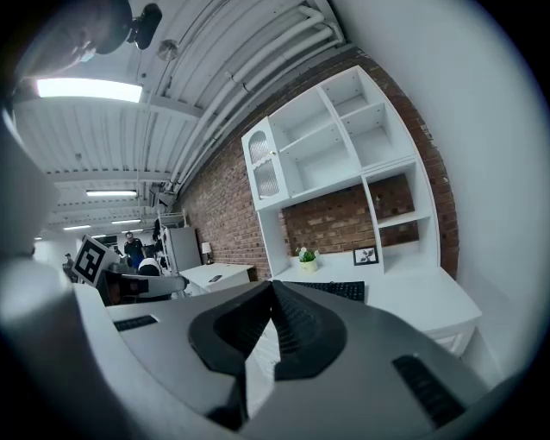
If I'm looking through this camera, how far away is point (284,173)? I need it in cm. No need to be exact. Maybe 77 cm.
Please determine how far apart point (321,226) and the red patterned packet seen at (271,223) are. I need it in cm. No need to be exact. The camera can't see the red patterned packet from here.
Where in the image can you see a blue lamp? No blue lamp in view, so I can't say.
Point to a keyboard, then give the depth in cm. (330,289), 51 cm
